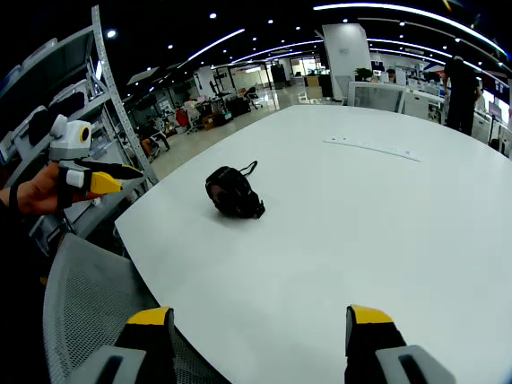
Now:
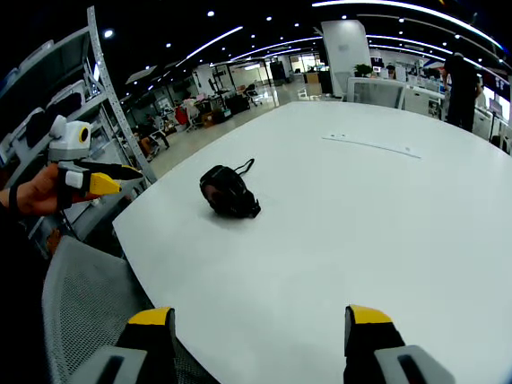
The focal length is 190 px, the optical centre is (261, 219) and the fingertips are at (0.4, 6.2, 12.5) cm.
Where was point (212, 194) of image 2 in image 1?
[218, 194]
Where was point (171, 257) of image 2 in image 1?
[172, 256]
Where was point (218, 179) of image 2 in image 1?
[224, 180]
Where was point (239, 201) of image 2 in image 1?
[244, 201]
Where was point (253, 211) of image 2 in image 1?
[257, 211]
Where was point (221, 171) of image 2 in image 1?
[227, 172]
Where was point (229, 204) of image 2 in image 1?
[235, 204]
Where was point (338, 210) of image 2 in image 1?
[339, 211]
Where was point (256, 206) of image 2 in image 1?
[261, 207]
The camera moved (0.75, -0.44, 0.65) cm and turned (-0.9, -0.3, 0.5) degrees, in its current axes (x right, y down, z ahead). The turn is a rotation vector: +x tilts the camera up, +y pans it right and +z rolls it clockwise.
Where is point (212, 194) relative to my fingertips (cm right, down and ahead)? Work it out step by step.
Match in image 1: (218, 194)
Lens distortion: small
Without the rotation = (218, 194) rotated by (0.9, 0.3, -0.5) degrees = (219, 191)
Shift in x = 219 - 212 = 7 px, too small to triangulate
Estimated depth: about 31.9 cm
Right of the camera: about -8.4 cm
Down from the camera: about -4.4 cm
Offset = (right, down, depth) - fingertips = (-8.4, -4.4, 31.9) - (0.4, 6.2, 12.5) = (-8.8, -10.6, 19.4) cm
Between the fingers? no
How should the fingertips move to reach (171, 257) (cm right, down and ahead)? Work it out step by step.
Match in image 1: (172, 256)
Lens distortion: small
Without the rotation = (172, 256) rotated by (0.9, 0.3, -0.5) degrees = (174, 254)
Shift in x = 174 - 171 = 3 px, too small to triangulate
Estimated depth: about 30.7 cm
Right of the camera: about -16.0 cm
Down from the camera: about 6.6 cm
Offset = (right, down, depth) - fingertips = (-16.0, 6.6, 30.7) - (0.4, 6.2, 12.5) = (-16.4, 0.4, 18.2) cm
Between the fingers? no
